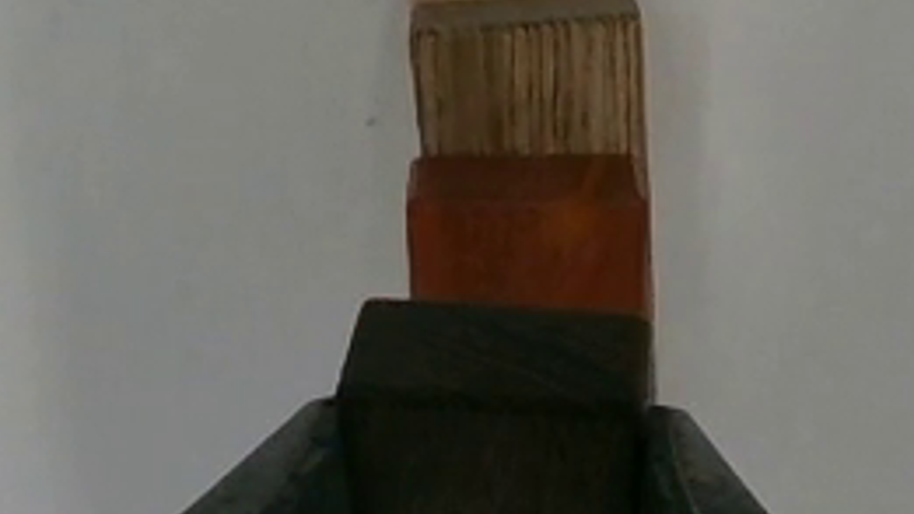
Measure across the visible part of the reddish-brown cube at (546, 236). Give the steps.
Actual span ≈ 2.9 cm
Endpoints: (411, 236), (646, 236)
Span in the image = 646 - 411 = 235 px
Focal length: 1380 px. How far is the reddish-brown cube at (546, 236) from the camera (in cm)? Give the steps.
Depth = focal length * actual span / span in the image = 1380 * 2.9 / 235 = 17.0 cm
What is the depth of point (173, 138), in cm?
24.0
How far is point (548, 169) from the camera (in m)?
0.176
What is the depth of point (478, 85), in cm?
17.7
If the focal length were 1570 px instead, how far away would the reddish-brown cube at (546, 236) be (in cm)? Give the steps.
Depth = focal length * actual span / span in the image = 1570 * 2.9 / 235 = 19.4 cm
